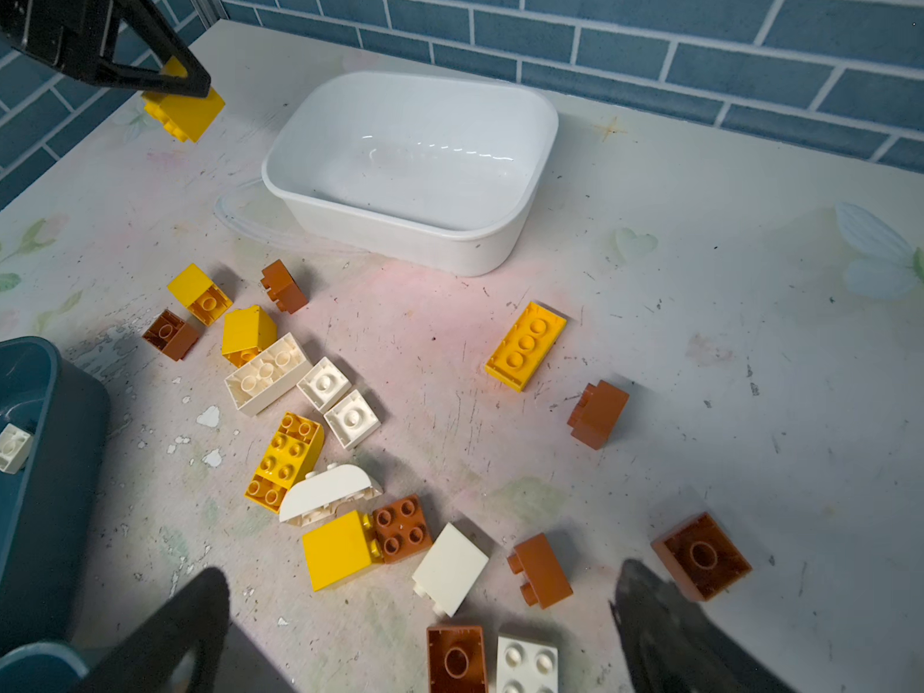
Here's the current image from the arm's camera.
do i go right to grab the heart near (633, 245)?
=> yes
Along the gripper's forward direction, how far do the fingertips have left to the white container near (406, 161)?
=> 40.3cm
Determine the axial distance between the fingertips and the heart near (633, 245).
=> 27.8cm
